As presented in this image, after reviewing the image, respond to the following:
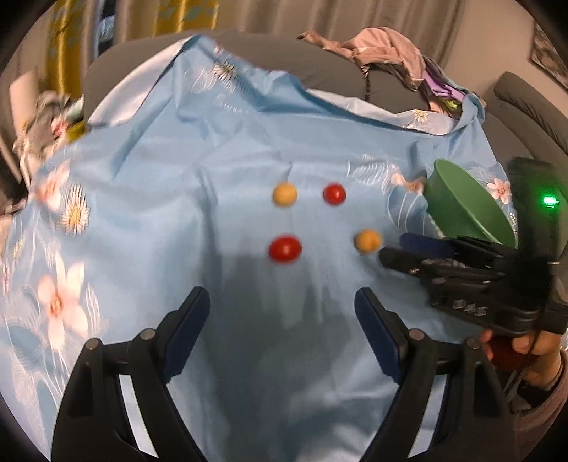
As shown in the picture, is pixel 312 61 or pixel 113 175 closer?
pixel 113 175

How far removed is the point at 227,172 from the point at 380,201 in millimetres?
211

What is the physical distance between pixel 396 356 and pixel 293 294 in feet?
0.41

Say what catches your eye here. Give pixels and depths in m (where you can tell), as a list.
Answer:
- light blue flowered cloth (227, 149): 0.262 m
- green bowl (468, 209)

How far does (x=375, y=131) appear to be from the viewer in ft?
1.62

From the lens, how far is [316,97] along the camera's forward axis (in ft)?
1.48

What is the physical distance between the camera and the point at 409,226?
258 millimetres

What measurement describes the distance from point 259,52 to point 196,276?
501 millimetres

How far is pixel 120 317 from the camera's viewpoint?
0.13 m

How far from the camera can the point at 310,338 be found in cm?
15.7

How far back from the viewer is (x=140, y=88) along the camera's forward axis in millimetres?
315

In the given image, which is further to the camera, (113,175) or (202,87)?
(202,87)

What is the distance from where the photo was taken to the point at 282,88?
407mm

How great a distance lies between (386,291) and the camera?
0.651 ft

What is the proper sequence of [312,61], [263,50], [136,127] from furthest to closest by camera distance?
[312,61] > [263,50] > [136,127]

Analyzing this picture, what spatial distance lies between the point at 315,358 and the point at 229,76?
0.51 metres

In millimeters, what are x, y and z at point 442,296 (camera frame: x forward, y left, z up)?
(101, -95, -39)

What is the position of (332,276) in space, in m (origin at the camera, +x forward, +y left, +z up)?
(0.200, -0.045, -0.042)
